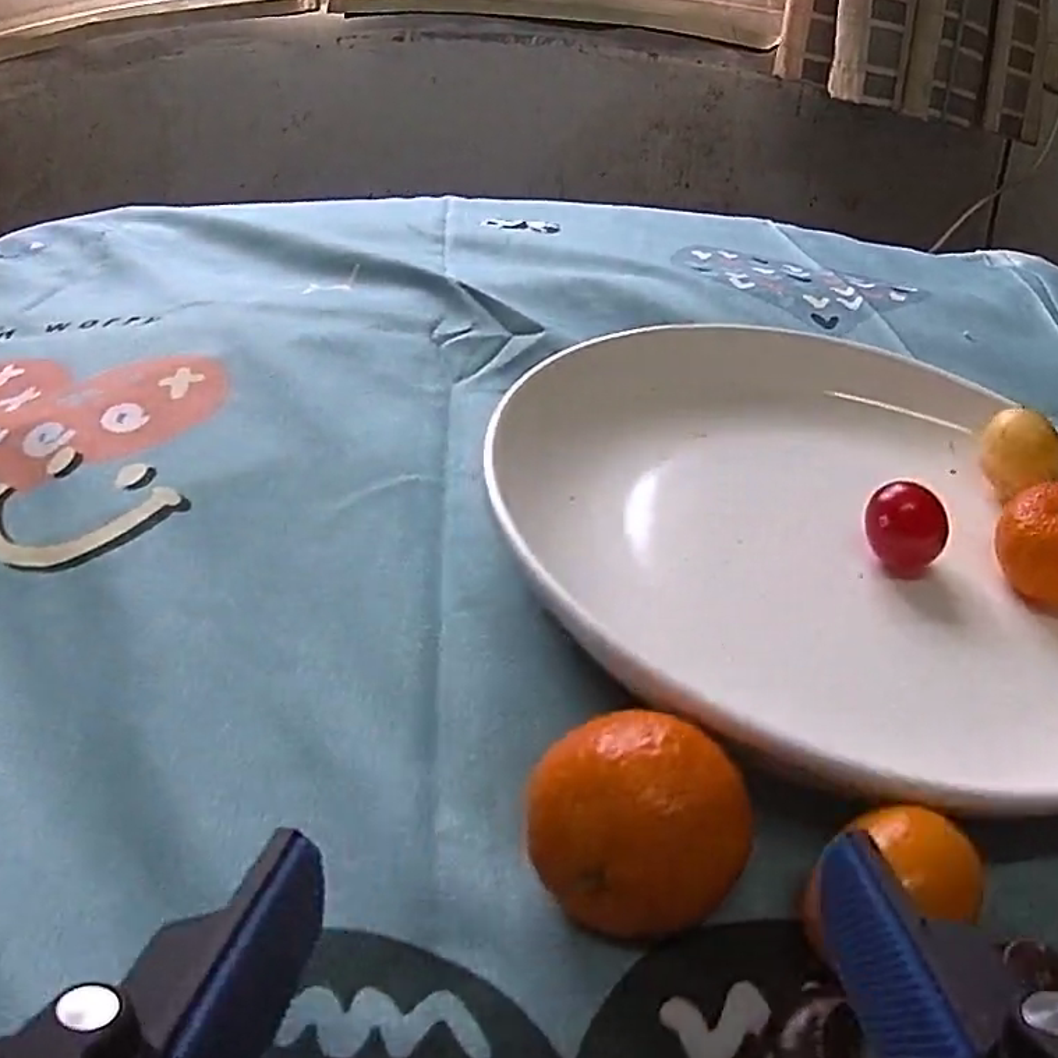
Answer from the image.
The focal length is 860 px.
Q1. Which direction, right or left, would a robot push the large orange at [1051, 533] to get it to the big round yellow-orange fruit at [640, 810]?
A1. left

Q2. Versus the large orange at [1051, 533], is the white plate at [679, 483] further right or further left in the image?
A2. left

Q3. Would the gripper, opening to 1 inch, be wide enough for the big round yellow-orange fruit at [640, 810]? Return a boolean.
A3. false

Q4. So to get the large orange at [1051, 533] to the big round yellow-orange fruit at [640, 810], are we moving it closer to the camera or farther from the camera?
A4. closer

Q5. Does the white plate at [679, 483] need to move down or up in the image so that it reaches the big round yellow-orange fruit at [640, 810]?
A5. down

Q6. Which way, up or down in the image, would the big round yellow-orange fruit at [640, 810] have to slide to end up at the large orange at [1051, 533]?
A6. up

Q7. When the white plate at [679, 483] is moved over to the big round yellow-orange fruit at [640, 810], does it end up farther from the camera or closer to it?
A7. closer

